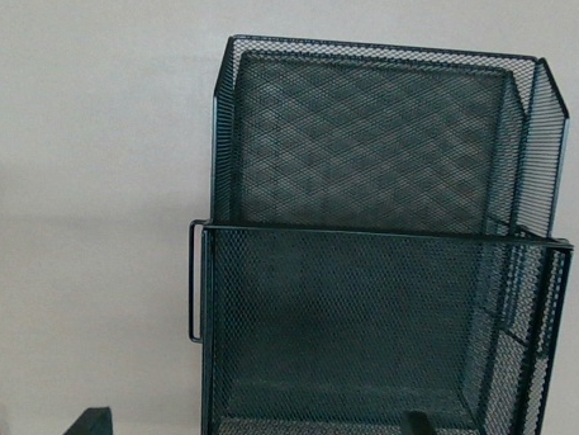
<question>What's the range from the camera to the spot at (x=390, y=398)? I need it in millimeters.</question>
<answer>493 mm</answer>
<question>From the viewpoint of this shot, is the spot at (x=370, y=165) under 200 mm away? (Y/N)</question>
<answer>N</answer>
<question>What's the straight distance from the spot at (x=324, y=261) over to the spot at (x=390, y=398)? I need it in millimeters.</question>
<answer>161 mm</answer>
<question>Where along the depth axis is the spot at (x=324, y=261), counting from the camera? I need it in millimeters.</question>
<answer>473 mm</answer>
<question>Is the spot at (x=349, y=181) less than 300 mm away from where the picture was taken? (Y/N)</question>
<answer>N</answer>
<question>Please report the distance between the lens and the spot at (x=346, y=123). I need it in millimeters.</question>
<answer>456 mm</answer>
